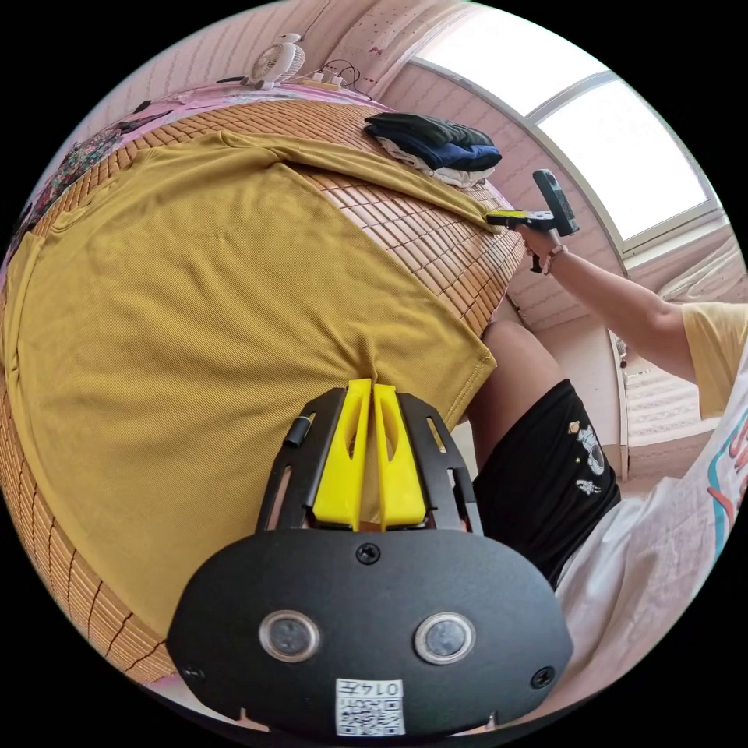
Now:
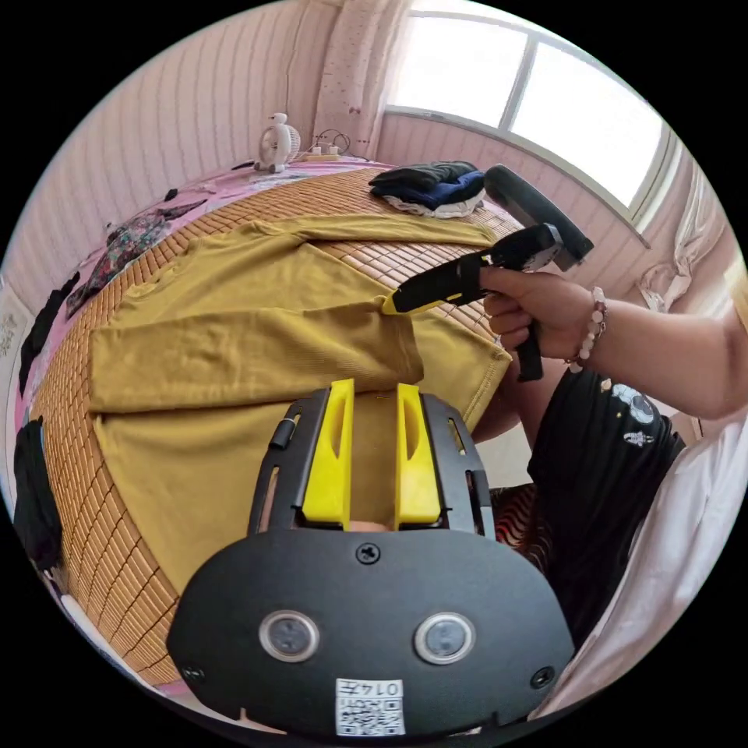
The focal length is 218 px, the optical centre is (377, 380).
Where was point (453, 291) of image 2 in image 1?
moved
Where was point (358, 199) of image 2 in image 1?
[345, 132]
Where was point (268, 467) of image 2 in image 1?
on the gripper
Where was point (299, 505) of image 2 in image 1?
on the gripper
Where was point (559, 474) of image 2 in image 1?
[501, 507]
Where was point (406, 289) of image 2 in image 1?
moved
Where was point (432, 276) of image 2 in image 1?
moved
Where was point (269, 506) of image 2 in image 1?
on the gripper
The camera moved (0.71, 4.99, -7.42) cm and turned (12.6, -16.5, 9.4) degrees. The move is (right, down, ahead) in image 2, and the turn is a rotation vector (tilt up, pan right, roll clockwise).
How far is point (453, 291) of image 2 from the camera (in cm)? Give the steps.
Match in image 1: it moved, so can't triangulate
Depth by eye ≈ 16.8 cm
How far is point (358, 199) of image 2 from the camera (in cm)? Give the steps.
Match in image 1: (345, 132)
Lens distortion: too large to triangulate
Depth by eye ≈ 50.1 cm
